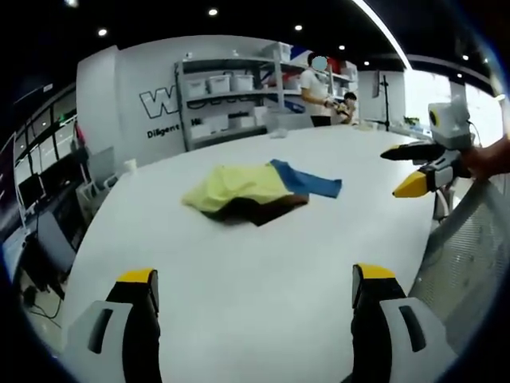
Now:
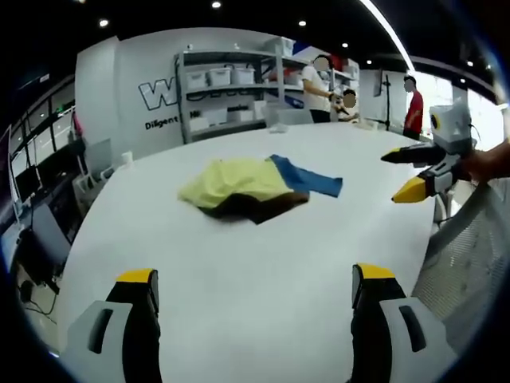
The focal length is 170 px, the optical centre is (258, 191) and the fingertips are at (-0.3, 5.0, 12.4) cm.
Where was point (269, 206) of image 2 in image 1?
[270, 208]
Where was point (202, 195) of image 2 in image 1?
[205, 200]
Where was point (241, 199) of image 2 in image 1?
[242, 203]
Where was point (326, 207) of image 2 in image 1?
[326, 208]
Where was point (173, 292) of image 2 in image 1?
[175, 293]
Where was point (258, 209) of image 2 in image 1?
[259, 212]
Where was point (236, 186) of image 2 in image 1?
[238, 190]
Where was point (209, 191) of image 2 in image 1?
[211, 196]
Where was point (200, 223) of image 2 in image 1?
[202, 227]
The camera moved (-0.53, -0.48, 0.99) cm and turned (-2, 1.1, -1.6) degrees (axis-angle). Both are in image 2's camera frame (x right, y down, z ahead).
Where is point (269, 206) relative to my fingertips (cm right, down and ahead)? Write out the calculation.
Match in image 1: (270, 208)
Lens distortion: small
With the camera's turn undone = (270, 208) rotated by (2, -1.1, 1.6) degrees = (266, 202)
Shift in y = 202 - 206 = -4 px, too small to triangulate
Depth by eye ≈ 32.0 cm
Right of the camera = (x - centre x) * depth / focal length = (269 - 258) * 32.0 / 170 = 2.1 cm
Down from the camera = (y - centre y) * depth / focal length = (206 - 191) * 32.0 / 170 = 2.8 cm
Offset = (right, down, depth) - fingertips = (2.1, 2.8, 32.0) - (-0.3, 5.0, 12.4) = (2.4, -2.2, 19.6) cm
Would closing now pinch that exact spot? no
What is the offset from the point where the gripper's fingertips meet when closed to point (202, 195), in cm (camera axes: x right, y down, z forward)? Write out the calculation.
Match in image 1: (205, 200)
Lens distortion: small
With the camera's turn undone = (205, 200) rotated by (2, -1.1, 1.6) degrees = (201, 193)
Shift in y = 193 - 195 = -2 px, too small to triangulate
Depth by eye ≈ 33.3 cm
Right of the camera ≈ -11.3 cm
Down from the camera ≈ 0.9 cm
Offset = (right, down, depth) - fingertips = (-11.3, 0.9, 33.3) - (-0.3, 5.0, 12.4) = (-11.0, -4.1, 20.9) cm
Would closing now pinch that exact spot? no
